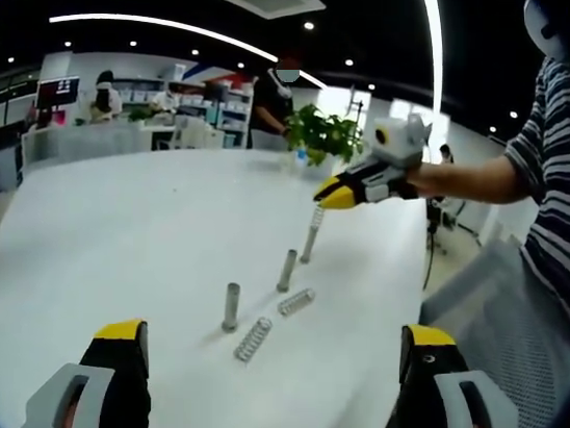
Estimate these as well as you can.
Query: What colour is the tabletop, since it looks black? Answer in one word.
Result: White
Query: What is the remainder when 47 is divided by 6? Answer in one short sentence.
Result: The remainder is 5.
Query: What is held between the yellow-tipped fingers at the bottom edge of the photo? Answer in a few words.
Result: Nothing, they're apart
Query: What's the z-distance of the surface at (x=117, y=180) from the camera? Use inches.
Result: Around 20.0 in.
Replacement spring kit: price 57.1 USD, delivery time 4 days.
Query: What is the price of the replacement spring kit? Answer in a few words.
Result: 57.1 USD
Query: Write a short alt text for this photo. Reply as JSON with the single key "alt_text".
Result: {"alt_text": "Metal pins and springs on a white table, with a person using a hand-held gripper nearby"}
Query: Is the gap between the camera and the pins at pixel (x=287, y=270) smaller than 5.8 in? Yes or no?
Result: No.
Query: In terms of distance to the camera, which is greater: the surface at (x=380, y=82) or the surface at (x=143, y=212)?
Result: The surface at (x=380, y=82).
